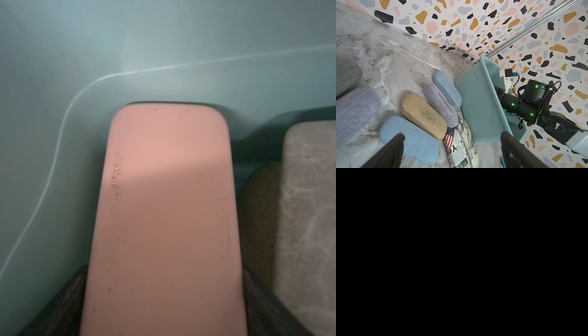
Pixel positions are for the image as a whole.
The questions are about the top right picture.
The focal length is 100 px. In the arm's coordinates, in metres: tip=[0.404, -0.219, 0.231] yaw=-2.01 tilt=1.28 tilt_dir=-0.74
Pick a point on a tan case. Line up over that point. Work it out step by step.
Tan case: pixel (423, 115)
Spot straight below the gripper: (378, 156)
Error right in the picture ≈ 0.068 m
Error up in the picture ≈ 0.087 m
Picture right, in the arm's axes = (cos(yaw), sin(yaw)) = (cos(-2.01), sin(-2.01)) = (-0.425, -0.905)
Picture up, in the arm's axes = (-sin(yaw), cos(yaw)) = (0.905, -0.425)
Move = error right · picture right + error up · picture up = 0.068 · (-0.425, -0.905) + 0.087 · (0.905, -0.425) = (0.050, -0.099) m
New position = tip + move = (0.404, -0.219) + (0.050, -0.099) = (0.454, -0.318) m
Distance to move = √(0.050² + (-0.099)²) = 0.111 m
Lined up before the move (within 0.02 m)? 0.111 ≥ 0.02, so no
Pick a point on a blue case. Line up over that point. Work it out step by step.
Blue case: pixel (409, 136)
Spot straight below the gripper: (378, 156)
Error right in the picture ≈ 0.042 m
Error up in the picture ≈ 0.035 m
Picture right, in the arm's axes = (cos(yaw), sin(yaw)) = (cos(-2.01), sin(-2.01)) = (-0.425, -0.905)
Picture up, in the arm's axes = (-sin(yaw), cos(yaw)) = (0.905, -0.425)
Move = error right · picture right + error up · picture up = 0.042 · (-0.425, -0.905) + 0.035 · (0.905, -0.425) = (0.014, -0.053) m
New position = tip + move = (0.404, -0.219) + (0.014, -0.053) = (0.418, -0.272) m
Distance to move = √(0.014² + (-0.053)²) = 0.055 m
Lined up before the move (within 0.02 m)? 0.055 ≥ 0.02, so no
